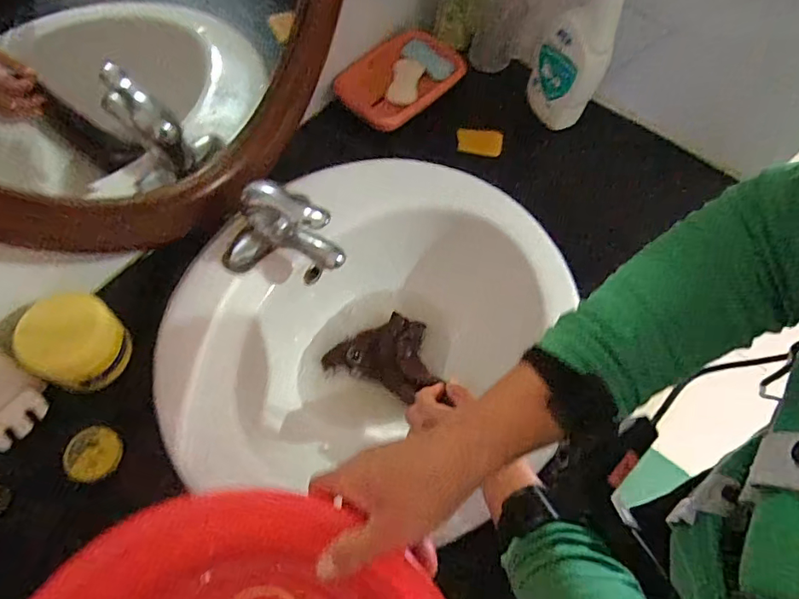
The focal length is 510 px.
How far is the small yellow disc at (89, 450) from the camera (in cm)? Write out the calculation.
Opposite edges: (62, 454), (123, 454)
True span ≈ 5.8 cm
Span in the image = 123 - 62 = 61 px
Distance from the camera = focal length * true span / span in the image = 510 * 5.8 / 61 = 48.5 cm
